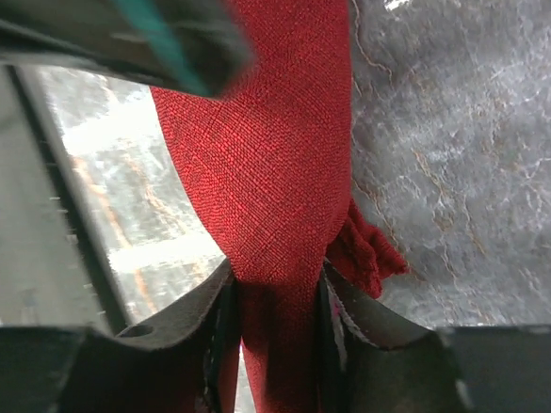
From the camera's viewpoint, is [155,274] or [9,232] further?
[9,232]

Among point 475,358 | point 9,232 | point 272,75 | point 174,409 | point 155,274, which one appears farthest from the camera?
point 9,232

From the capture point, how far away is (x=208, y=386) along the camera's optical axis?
75mm

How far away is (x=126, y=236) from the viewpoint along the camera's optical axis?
0.648ft

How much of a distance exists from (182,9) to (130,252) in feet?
0.56

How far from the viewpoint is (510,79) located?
0.11 meters

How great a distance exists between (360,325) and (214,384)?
34 millimetres

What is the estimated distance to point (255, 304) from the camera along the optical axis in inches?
4.30

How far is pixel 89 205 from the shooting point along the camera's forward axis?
0.20m

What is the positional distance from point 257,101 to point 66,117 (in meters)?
0.14

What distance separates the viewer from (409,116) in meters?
0.12

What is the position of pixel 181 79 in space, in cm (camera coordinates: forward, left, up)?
(6.5, 1.6, 2.2)

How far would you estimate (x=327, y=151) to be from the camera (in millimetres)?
104

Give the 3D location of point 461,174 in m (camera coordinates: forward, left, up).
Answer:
(0.123, -0.063, 0.011)

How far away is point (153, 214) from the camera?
18.5 cm

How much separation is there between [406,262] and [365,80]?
69 millimetres

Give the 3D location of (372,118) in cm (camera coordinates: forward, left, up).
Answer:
(13.0, -3.4, 3.1)

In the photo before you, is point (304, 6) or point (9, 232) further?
point (9, 232)

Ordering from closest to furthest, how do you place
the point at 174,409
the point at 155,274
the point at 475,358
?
the point at 475,358 < the point at 174,409 < the point at 155,274

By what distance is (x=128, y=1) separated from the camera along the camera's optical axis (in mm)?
49

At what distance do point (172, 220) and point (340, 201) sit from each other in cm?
9.7

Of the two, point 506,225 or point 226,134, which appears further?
point 506,225

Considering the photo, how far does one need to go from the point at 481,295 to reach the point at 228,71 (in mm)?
120
